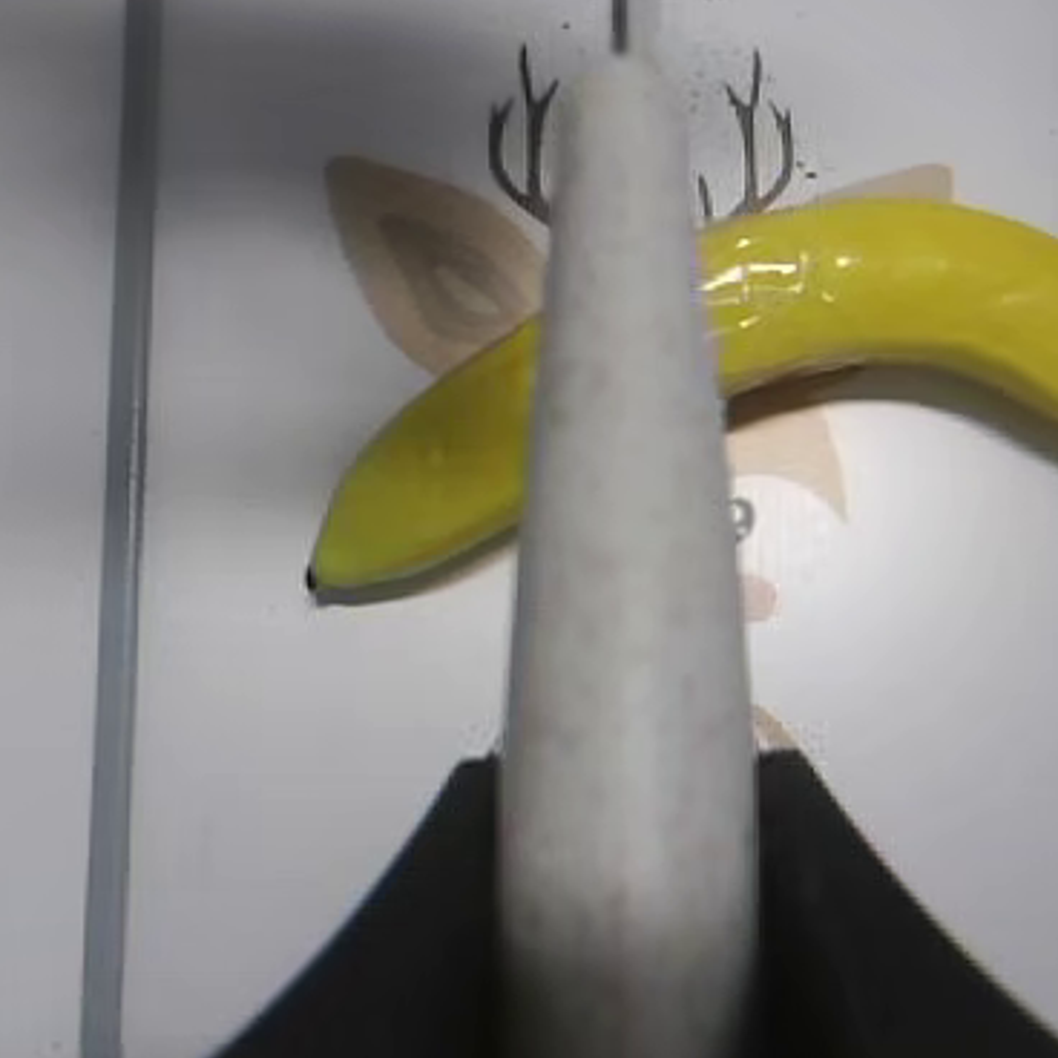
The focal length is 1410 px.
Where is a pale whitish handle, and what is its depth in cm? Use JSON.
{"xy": [628, 895], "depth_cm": 9.1}
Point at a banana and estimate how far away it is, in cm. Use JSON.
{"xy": [869, 283], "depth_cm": 27.9}
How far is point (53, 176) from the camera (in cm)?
31.5
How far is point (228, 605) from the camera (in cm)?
30.0
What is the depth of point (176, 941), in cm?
29.0
